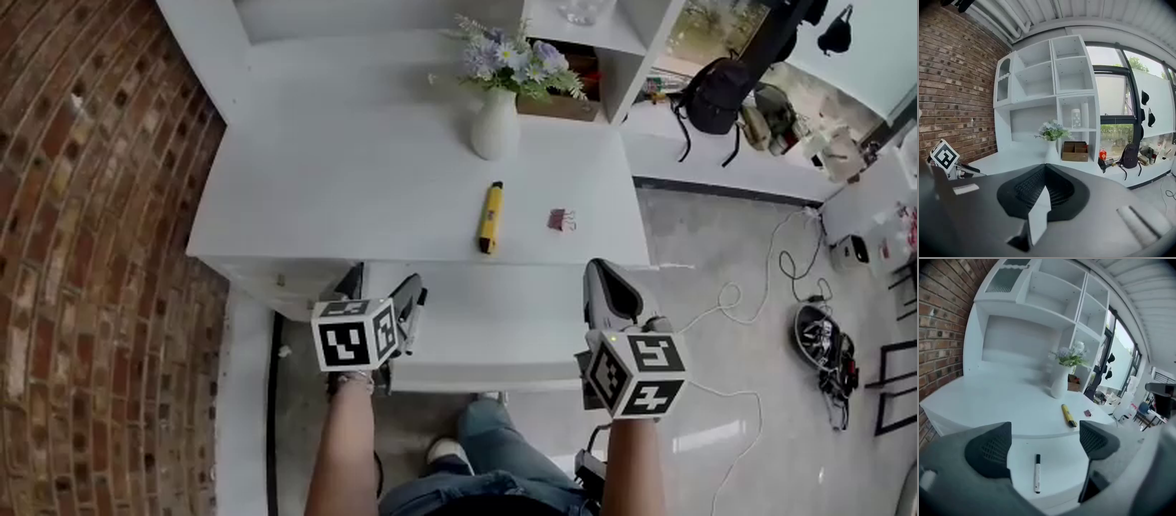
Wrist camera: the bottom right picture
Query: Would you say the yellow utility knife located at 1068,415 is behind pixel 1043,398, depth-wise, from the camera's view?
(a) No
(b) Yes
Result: a
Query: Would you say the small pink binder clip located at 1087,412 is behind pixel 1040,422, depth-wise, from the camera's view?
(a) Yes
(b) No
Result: a
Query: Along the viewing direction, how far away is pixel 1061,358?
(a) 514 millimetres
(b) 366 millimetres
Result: b
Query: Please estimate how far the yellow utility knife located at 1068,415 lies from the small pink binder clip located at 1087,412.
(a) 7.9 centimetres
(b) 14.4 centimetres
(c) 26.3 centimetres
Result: b
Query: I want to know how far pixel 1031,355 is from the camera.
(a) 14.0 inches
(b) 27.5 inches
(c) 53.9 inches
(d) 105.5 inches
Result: b
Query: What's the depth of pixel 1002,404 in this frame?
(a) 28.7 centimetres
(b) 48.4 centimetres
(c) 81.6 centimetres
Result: a
